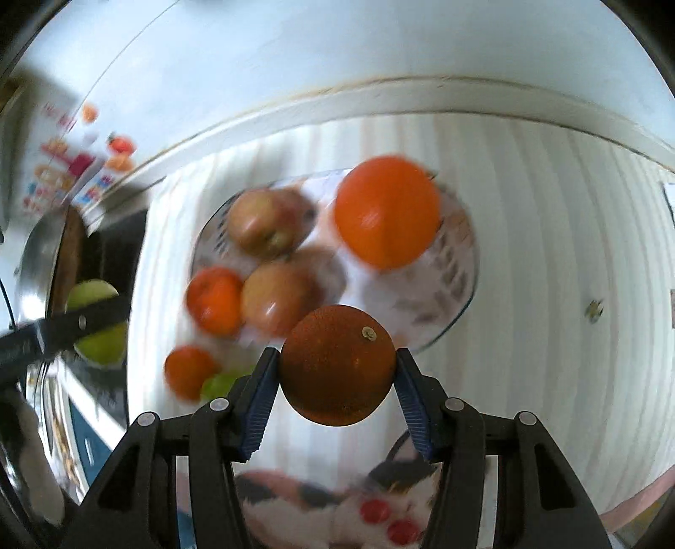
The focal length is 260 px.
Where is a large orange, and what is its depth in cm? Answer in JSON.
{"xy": [386, 216], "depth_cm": 14.8}
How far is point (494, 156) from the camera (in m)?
0.21
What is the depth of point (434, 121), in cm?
23.3
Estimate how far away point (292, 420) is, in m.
0.22
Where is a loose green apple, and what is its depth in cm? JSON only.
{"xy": [220, 382], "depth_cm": 20.3}
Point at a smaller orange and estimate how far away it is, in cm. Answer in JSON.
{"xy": [215, 300], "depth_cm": 20.1}
